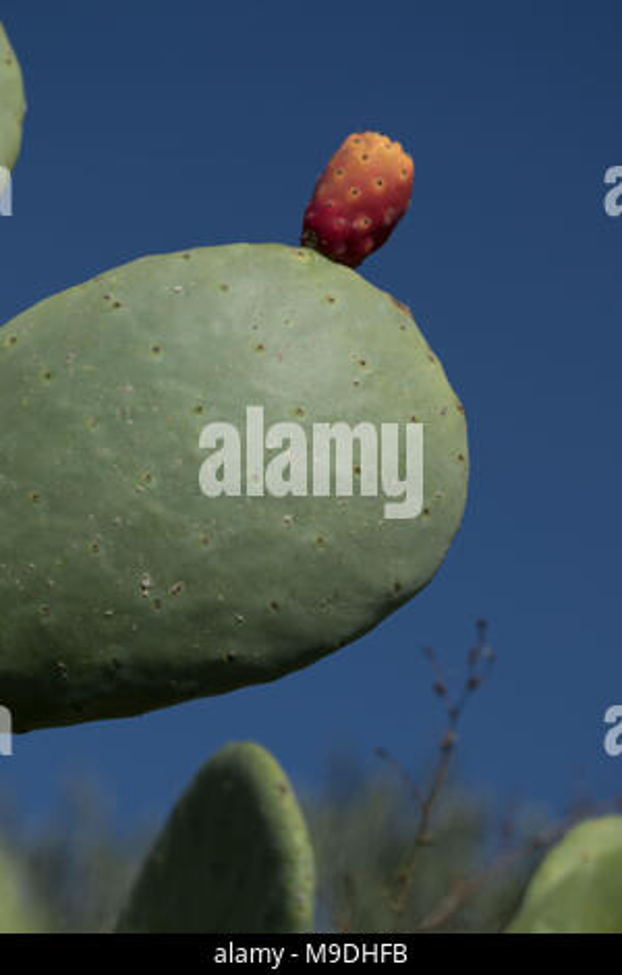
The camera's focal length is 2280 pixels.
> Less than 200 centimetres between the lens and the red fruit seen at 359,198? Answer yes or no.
Yes
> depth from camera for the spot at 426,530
109.3 centimetres
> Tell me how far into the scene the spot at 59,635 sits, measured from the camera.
105.6 centimetres
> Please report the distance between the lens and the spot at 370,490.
106.9 centimetres
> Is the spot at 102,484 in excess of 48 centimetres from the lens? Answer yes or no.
Yes
